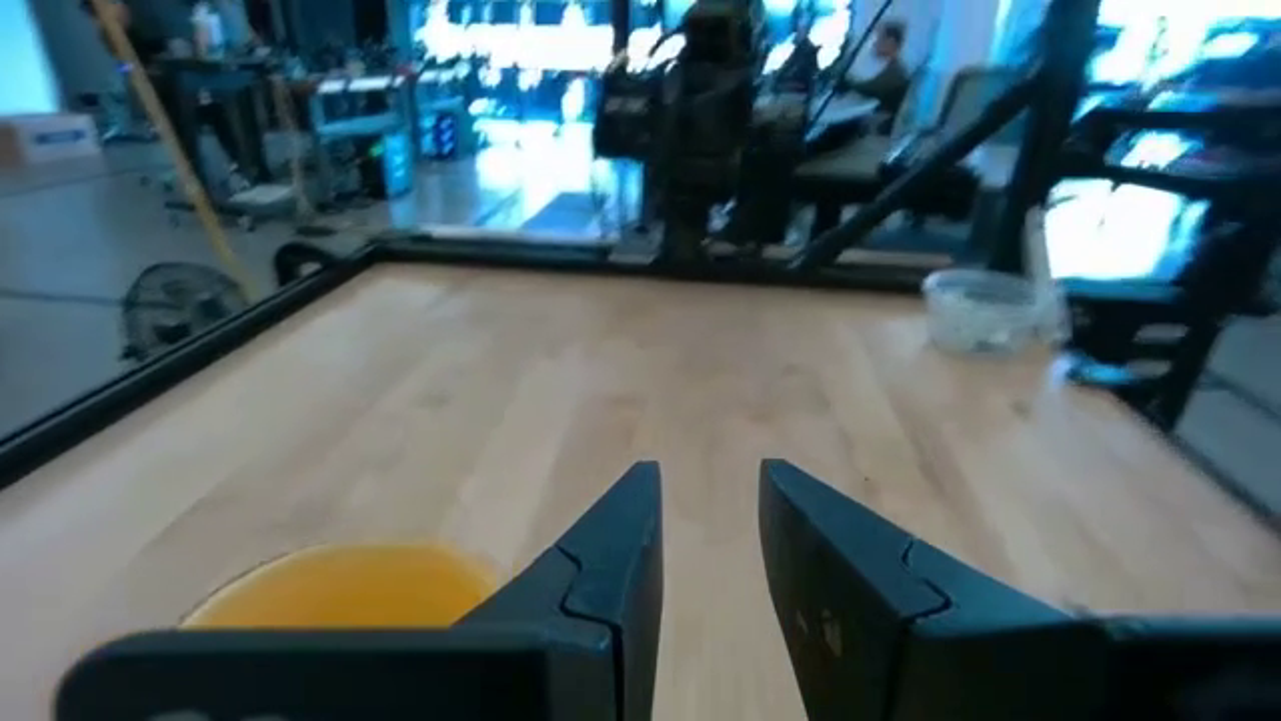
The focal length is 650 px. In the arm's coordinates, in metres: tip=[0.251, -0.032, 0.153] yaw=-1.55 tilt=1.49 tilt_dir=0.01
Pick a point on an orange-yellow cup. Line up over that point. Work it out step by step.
Orange-yellow cup: pixel (331, 587)
Where the gripper would land: below the picture
Error right in the picture: about -0.094 m
Error up in the picture: about 0.048 m
Picture right, in the arm's axes = (cos(yaw), sin(yaw)) = (cos(-1.55), sin(-1.55)) = (0.021, -1.000)
Picture up, in the arm's axes = (-sin(yaw), cos(yaw)) = (1.000, 0.021)
Move = error right * picture right + error up * picture up = -0.094 * (0.021, -1.000) + 0.048 * (1.000, 0.021) = (0.046, 0.095) m
New position = tip + move = (0.251, -0.032) + (0.046, 0.095) = (0.297, 0.063) m
Length of the move = sqrt(0.046^2 + 0.095^2) = 0.106 m
Lined up before the move (within 0.02 m)? 0.106 >= 0.02, so no
